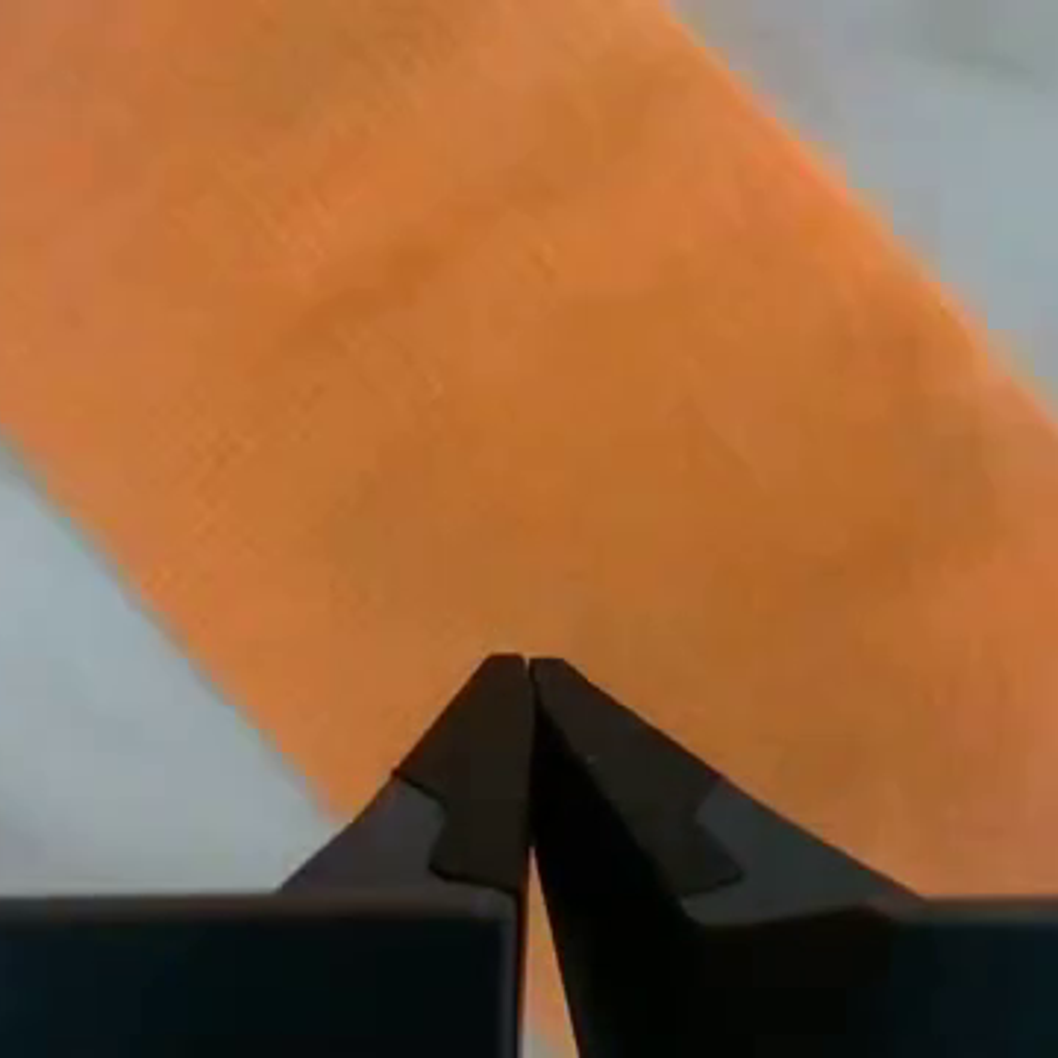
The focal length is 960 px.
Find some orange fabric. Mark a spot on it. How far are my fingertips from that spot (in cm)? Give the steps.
Where the fingertips would meet: pixel (533, 695), depth ≈ 10.9 cm
Orange fabric: pixel (418, 312), depth ≈ 11.4 cm
Ahead = object depth − fingertip depth = 11.4 − 10.9 = 0.5 cm
Right of the fingertips ≈ -1.3 cm
Down from the fingertips ≈ -4.5 cm
Total distance = √(ahead² + right² + down²) = √(0.5² + (-1.3)² + (-4.5)²) = 4.7 cm
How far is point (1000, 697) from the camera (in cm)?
10.6
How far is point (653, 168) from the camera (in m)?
0.103
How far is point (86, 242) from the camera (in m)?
0.125
